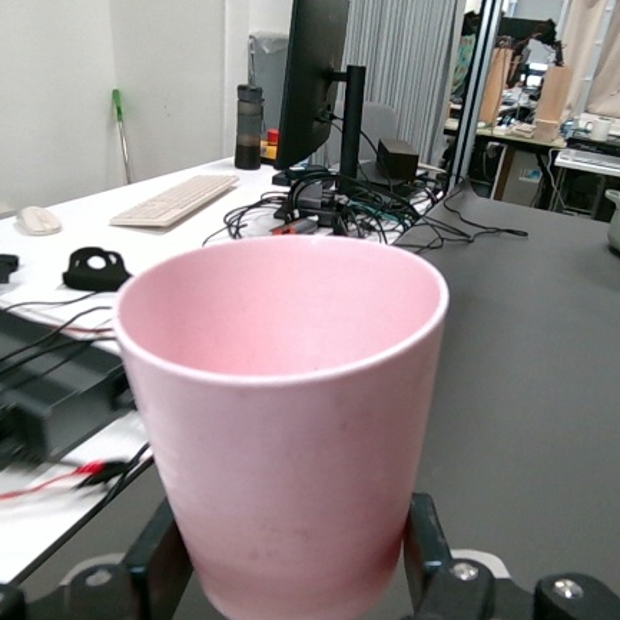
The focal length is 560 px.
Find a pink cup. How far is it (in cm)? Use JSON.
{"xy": [279, 354], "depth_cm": 14.9}
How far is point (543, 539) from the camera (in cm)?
49.5
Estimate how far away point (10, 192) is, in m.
2.209
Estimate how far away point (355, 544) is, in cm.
11.2
